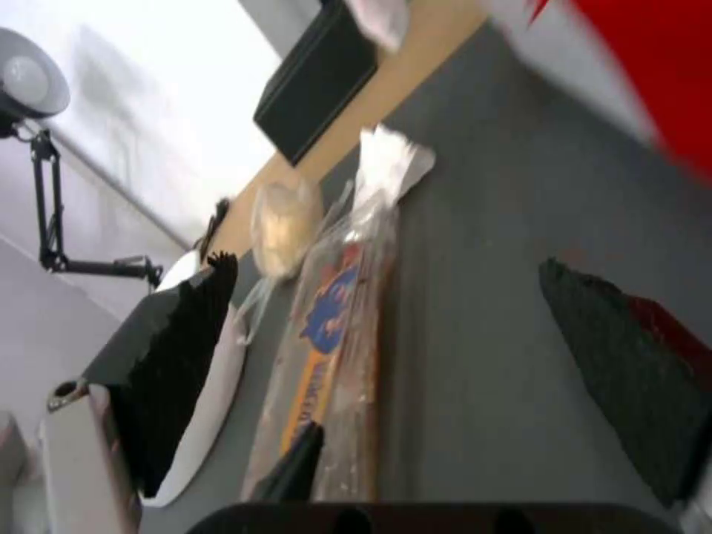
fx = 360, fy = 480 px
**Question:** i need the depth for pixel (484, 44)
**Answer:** Roughly 0.362 m.

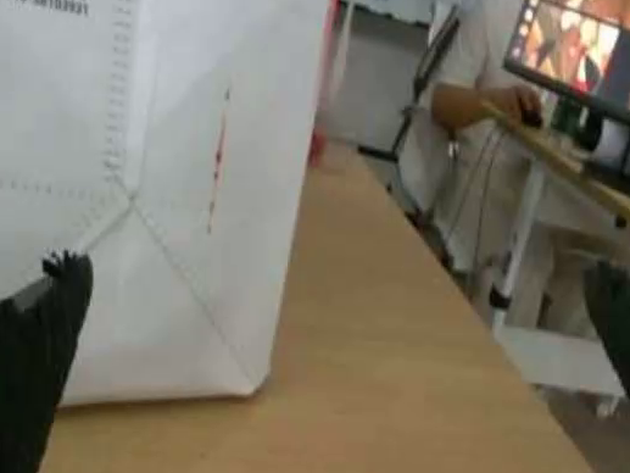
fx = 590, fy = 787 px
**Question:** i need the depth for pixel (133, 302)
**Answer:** Roughly 0.309 m.

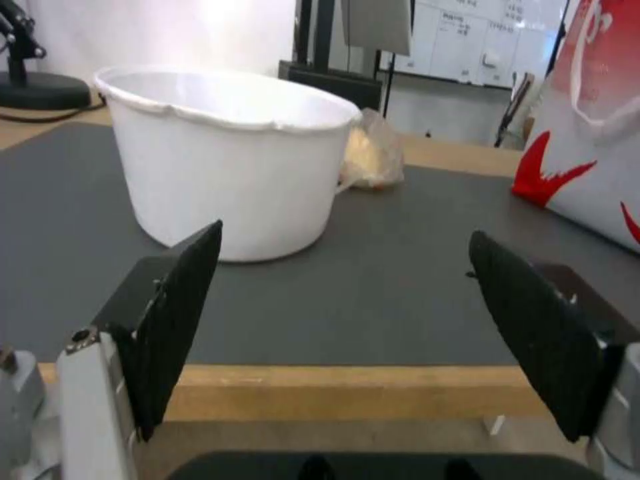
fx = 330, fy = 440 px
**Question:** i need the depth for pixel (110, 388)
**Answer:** Roughly 0.066 m.

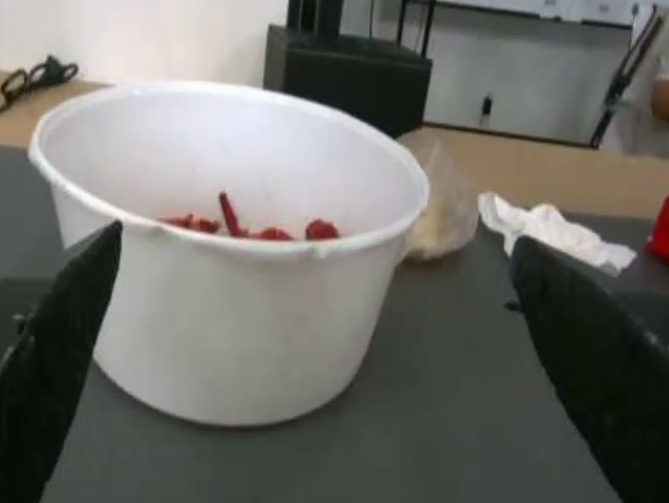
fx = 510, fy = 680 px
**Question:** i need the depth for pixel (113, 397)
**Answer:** Roughly 0.260 m.

